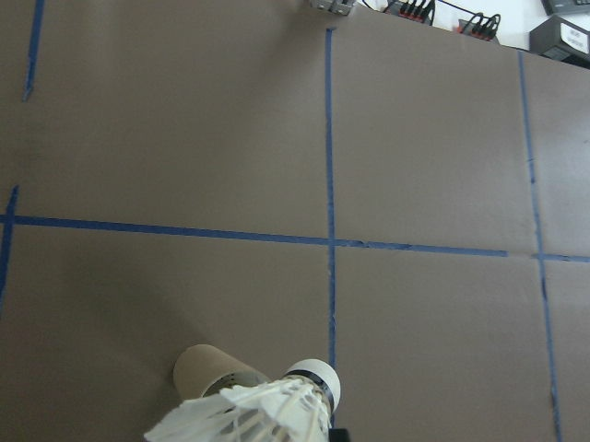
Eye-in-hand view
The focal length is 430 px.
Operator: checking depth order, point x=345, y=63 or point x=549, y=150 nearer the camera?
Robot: point x=345, y=63
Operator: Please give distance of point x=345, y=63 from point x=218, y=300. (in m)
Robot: 0.410
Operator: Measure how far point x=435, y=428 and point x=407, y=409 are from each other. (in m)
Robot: 0.054
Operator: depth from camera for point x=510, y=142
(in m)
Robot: 0.762
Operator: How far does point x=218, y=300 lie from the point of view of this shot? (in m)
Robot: 0.553
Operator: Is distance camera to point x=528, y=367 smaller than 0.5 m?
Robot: no
